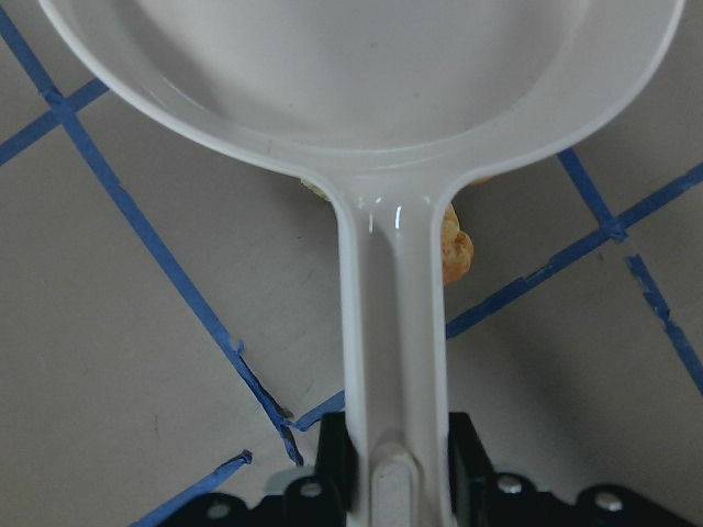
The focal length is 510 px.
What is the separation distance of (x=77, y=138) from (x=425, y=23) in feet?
0.71

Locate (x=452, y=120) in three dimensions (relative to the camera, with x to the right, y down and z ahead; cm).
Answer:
(3.9, -5.9, 20.5)

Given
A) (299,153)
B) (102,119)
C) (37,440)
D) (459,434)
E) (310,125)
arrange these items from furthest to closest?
(37,440) → (102,119) → (310,125) → (299,153) → (459,434)

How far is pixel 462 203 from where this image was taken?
31.1 cm

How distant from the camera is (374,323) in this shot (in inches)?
5.85

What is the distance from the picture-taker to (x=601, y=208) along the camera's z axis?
1.028ft

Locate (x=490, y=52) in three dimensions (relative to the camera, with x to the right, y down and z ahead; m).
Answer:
(0.055, -0.086, 0.204)

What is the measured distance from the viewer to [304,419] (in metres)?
0.33

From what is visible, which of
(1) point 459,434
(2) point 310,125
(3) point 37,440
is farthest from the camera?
(3) point 37,440

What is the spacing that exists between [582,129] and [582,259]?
178mm

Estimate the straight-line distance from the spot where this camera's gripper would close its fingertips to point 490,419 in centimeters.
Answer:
18.9

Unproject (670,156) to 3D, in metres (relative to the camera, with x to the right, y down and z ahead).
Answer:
(0.193, -0.067, 0.310)

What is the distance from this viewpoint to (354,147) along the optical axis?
0.668ft

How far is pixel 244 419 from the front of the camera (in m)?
0.33

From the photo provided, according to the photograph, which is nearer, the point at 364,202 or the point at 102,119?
the point at 364,202

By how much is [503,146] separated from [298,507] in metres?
0.13

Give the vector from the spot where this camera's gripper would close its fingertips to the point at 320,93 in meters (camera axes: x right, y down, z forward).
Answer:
(-0.026, -0.125, 0.041)

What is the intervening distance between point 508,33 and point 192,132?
0.438 ft

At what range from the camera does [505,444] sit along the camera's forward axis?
33.0 cm

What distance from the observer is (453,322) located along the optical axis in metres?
0.32

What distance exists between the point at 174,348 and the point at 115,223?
8.4cm

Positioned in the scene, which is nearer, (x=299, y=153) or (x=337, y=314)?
(x=299, y=153)

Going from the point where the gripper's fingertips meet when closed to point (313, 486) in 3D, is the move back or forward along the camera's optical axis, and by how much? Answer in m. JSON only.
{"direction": "back", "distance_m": 0.046}

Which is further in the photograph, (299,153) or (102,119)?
(102,119)

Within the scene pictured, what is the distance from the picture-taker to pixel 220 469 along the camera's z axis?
0.33 metres

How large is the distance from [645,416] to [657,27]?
0.26m

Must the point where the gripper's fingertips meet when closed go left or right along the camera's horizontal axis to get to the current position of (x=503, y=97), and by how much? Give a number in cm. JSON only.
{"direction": "right", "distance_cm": 4.7}
